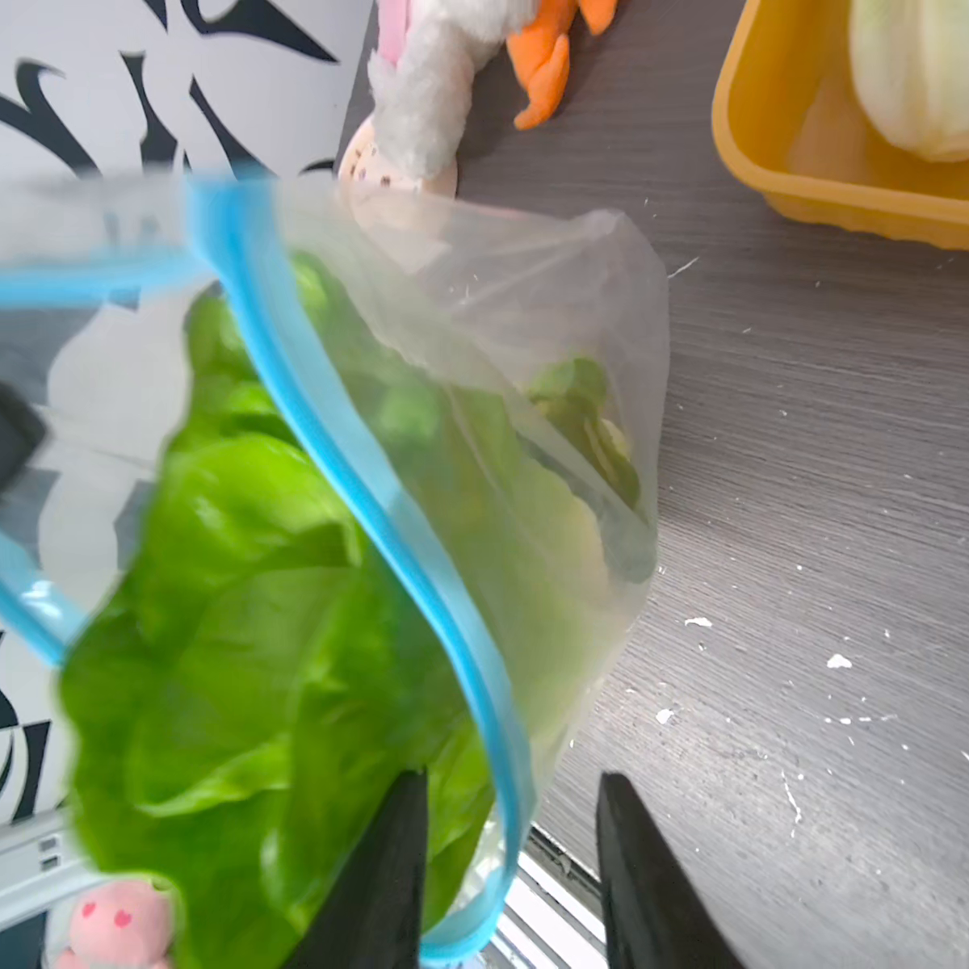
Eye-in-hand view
> For a narrow frame that holds only half the photo, right or left, which half should go in so the bagged cabbage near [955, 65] is included?
Right.
> To get the bagged cabbage more centred, should the arm rotate the camera a bit right?
Yes.
